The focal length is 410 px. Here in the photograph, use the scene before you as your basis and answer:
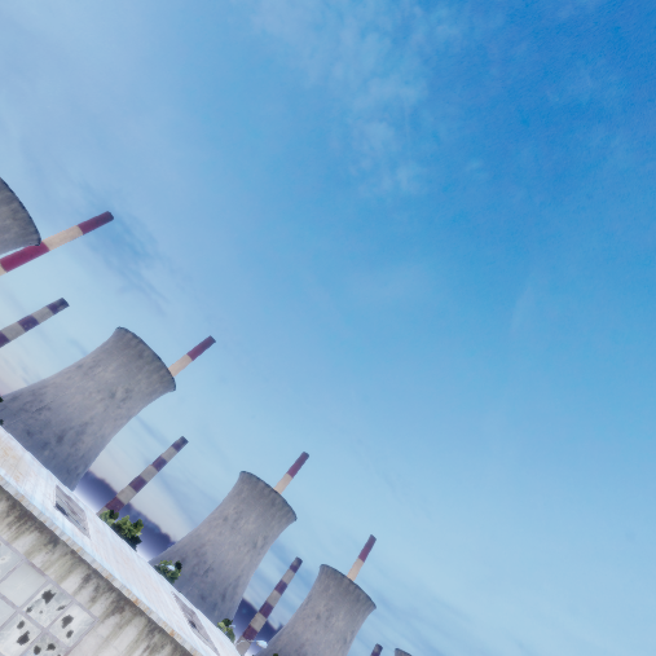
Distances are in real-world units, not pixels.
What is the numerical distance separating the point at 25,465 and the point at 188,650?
999 cm

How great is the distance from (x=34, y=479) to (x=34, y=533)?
3611 millimetres

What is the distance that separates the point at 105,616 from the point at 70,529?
3.24 metres

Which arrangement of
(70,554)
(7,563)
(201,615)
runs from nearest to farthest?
(70,554)
(201,615)
(7,563)

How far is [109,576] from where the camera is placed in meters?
15.6

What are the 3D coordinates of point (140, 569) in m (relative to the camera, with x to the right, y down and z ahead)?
(-8.52, 11.20, 20.54)

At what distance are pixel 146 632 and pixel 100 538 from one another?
4.56 m

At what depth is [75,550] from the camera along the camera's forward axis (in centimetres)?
1515

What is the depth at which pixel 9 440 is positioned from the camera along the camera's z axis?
20.3 m

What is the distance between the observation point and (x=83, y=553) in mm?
15254

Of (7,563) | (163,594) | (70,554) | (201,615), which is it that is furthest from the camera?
(7,563)

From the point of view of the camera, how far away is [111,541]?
809 inches

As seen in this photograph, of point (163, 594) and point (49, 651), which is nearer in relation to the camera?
point (163, 594)

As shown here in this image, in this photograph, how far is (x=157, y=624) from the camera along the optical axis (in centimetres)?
1648

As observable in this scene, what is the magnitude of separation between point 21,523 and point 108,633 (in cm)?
496

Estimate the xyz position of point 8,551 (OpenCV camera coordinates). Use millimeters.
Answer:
(-18914, 13364, 27192)

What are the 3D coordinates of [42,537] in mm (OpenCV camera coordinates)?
(-9418, 6973, 15039)

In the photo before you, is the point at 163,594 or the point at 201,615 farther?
the point at 201,615

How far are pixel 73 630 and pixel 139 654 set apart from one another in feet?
55.3

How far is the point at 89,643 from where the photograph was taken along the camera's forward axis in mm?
15294

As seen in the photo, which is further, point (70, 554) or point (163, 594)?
point (163, 594)

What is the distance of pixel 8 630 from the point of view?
1047 inches
